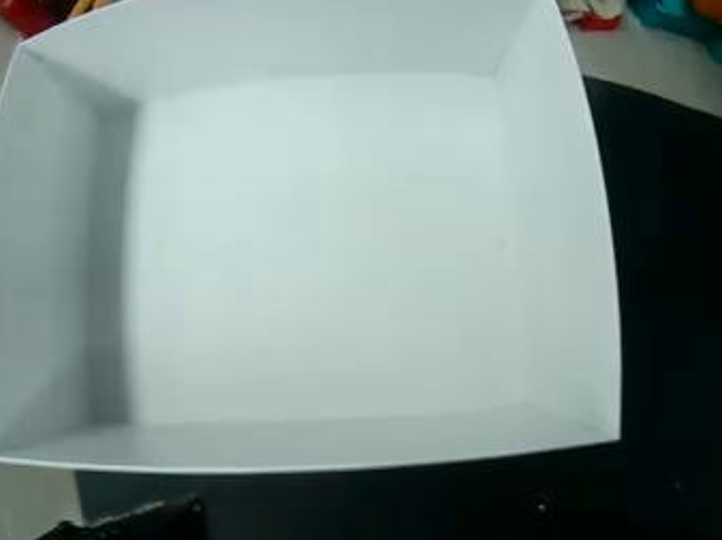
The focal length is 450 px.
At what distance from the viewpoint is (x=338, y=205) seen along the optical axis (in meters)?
0.35

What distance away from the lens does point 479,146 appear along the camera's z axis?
0.36m

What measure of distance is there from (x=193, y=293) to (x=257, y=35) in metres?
0.21

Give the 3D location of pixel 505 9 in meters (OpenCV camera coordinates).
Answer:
(0.100, -0.192, 0.275)

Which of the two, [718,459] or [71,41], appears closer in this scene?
[71,41]

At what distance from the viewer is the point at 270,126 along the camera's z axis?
0.36 m

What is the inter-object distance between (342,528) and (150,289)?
0.25 meters

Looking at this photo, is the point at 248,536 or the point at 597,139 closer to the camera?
the point at 248,536

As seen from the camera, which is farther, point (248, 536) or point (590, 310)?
point (248, 536)

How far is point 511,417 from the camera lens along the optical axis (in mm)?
285

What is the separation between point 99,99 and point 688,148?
22.70 inches

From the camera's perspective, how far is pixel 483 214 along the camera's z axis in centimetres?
35.4

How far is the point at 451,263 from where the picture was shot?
13.70 inches

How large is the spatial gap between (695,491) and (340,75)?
51.8cm

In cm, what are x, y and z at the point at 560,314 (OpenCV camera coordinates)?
(12.8, 2.5, 26.9)

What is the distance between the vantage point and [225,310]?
343 mm

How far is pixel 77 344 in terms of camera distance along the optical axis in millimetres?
327
